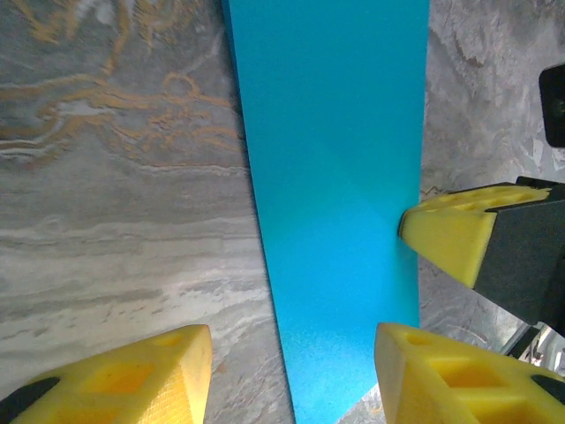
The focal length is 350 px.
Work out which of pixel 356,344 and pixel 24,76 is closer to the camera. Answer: Pixel 24,76 is nearer the lens.
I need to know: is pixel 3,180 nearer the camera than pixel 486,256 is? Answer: Yep
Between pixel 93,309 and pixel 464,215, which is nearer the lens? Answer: Pixel 93,309, it seems.
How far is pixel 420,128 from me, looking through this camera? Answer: Around 16.8 centimeters.
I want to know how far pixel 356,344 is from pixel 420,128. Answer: About 11.1 centimeters.
